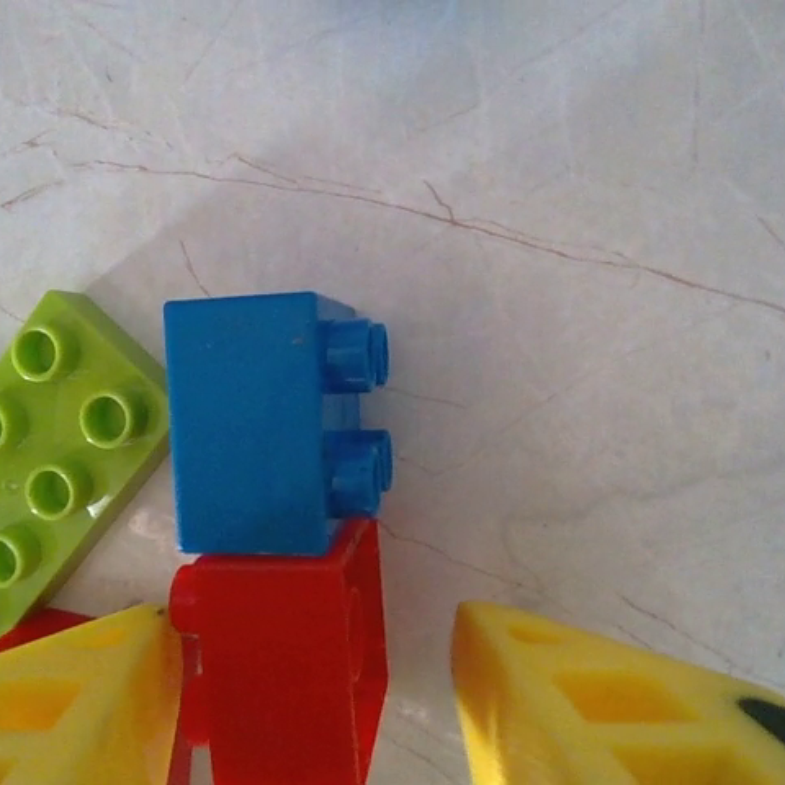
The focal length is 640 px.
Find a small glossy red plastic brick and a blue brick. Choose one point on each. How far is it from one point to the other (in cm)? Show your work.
Small glossy red plastic brick: at (285, 699), depth ~ 7.7 cm
Blue brick: at (270, 372), depth ~ 7.6 cm
Offset across the image ~ 4.0 cm
Depth offset = 7.7 - 7.6 = 0.1 cm
Total distance = sqrt(offset across the image**2 + depth offset**2) = sqrt(4.0**2 + 0.1**2) = 4.0 cm
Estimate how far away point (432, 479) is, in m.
0.103
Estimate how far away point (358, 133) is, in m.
0.102
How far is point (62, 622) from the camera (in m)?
0.117
